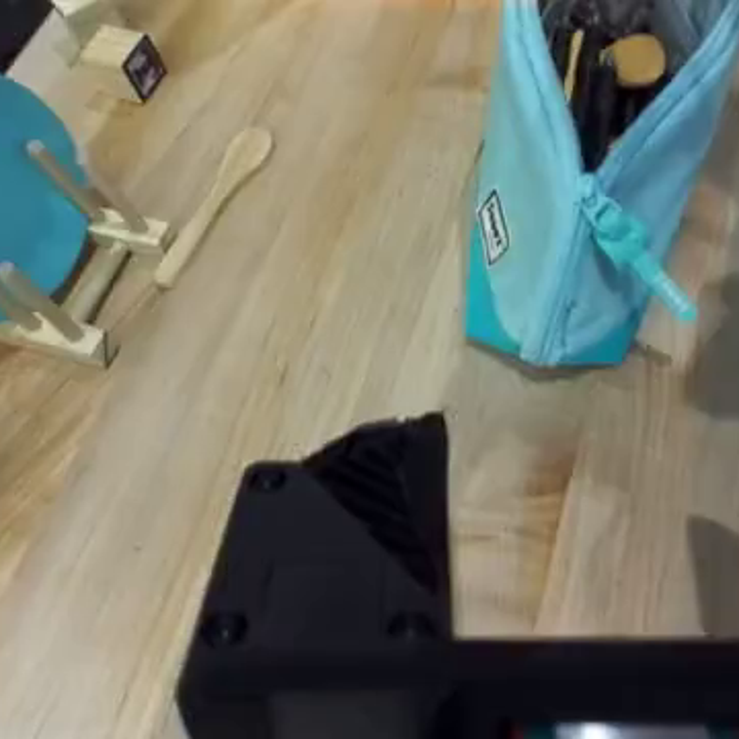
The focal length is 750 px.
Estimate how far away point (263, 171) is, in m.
0.42
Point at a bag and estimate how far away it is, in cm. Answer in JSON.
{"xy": [573, 228], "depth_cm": 28.8}
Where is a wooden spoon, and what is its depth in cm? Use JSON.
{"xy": [249, 146], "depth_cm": 43.0}
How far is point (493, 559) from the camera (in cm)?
31.9
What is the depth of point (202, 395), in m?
0.37
